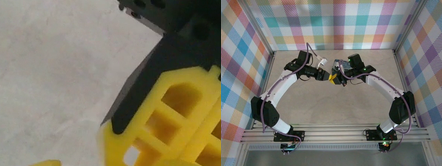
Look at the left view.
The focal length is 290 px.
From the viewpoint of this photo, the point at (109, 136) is 10 cm away.
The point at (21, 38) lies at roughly 40 cm from the camera.
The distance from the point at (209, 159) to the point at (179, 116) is 2 cm.
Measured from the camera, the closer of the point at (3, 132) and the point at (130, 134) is the point at (130, 134).
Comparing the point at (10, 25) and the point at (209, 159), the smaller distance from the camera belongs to the point at (209, 159).
